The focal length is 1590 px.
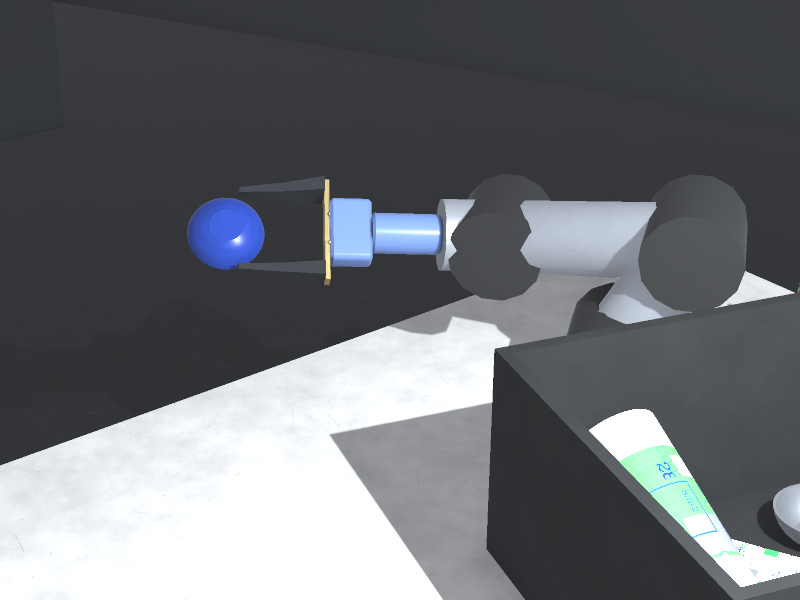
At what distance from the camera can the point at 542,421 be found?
136.8 cm

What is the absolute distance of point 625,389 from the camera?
1.504 m

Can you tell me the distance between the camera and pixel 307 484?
64.50 inches

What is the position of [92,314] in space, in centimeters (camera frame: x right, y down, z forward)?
(-65.8, 3.1, 339.8)

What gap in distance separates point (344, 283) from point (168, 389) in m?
0.584

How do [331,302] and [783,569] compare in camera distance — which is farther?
[331,302]

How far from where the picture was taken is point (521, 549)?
4.782 feet

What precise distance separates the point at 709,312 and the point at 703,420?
11.6 centimetres

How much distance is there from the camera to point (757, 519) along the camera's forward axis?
1584 mm

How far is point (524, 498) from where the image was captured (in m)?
1.432

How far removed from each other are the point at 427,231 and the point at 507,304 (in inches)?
11.91

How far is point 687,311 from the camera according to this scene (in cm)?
160.3

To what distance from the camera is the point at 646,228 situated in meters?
1.615

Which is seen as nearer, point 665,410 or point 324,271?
point 665,410

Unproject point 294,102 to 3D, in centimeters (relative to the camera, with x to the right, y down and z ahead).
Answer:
(-30.7, -57.5, 462.3)

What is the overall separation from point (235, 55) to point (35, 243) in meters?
1.480

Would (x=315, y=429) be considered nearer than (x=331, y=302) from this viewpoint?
Yes
